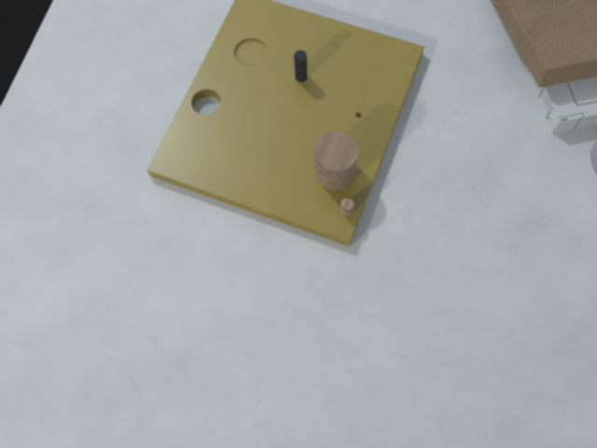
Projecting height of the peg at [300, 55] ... 32 millimeters
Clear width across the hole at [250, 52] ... 31 millimeters
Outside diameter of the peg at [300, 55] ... 11 millimeters
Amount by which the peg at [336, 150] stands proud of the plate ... 36 millimeters
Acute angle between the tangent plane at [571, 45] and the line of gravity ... 78 degrees
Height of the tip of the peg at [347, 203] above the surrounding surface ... 14 millimeters
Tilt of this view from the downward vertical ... 21 degrees
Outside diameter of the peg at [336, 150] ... 34 millimeters
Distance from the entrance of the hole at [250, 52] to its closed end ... 3 millimeters
